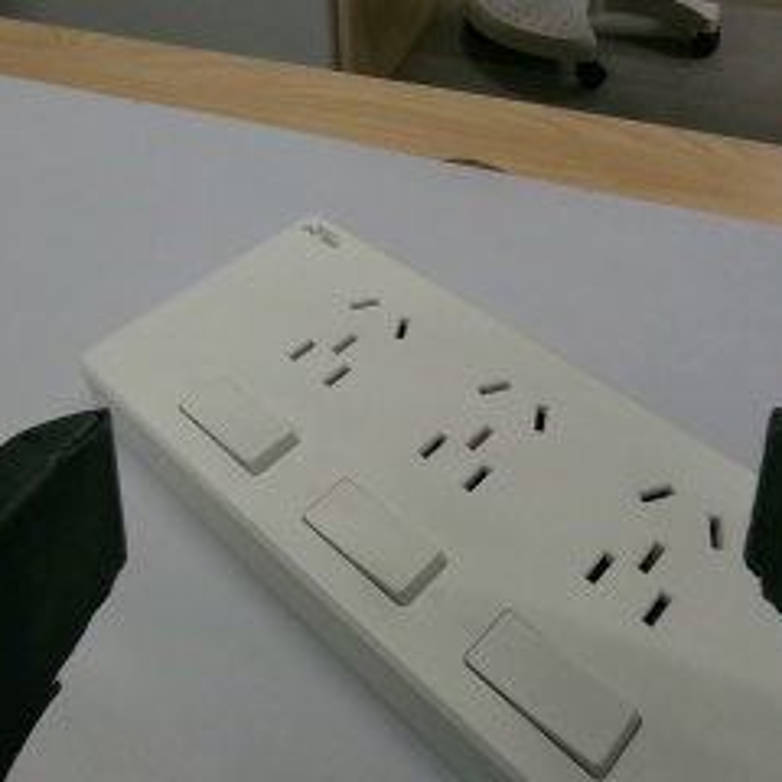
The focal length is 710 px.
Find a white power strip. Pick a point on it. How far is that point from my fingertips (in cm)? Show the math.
Where the fingertips would meet: at (426, 431), depth: about 11.2 cm
White power strip: at (490, 522), depth: about 14.7 cm
Forward = object depth - fingertip depth = 14.7 - 11.2 = 3.5 cm
Right of the fingertips: about 1.6 cm
Down from the fingertips: about 2.1 cm
Total distance = sqrt(forward^2 + right^2 + down^2) = sqrt(3.5^2 + 1.6^2 + 2.1^2) = 4.4 cm
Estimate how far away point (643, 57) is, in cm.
167.5
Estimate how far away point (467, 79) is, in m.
1.609
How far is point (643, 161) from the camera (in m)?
0.317
